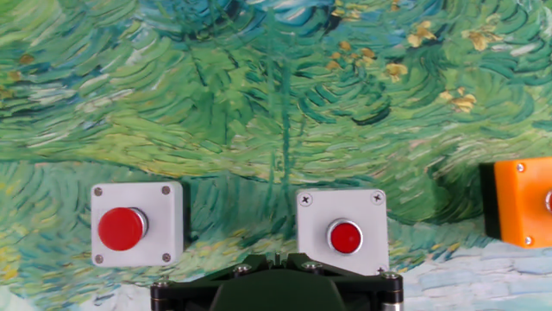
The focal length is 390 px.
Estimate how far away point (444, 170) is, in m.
0.408
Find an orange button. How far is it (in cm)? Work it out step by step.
Position in the image: (520, 203)
Edge pixels: (515, 160), (522, 247)
Size in pixels = √((522 − 515)² + (247 − 160)²) = 87 px
Real size ≈ 7.6 cm
Distance = focal length × real size / size in pixels = 390 × 7.6 / 87 = 34.1 cm
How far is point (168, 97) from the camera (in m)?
0.409
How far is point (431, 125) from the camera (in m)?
0.410
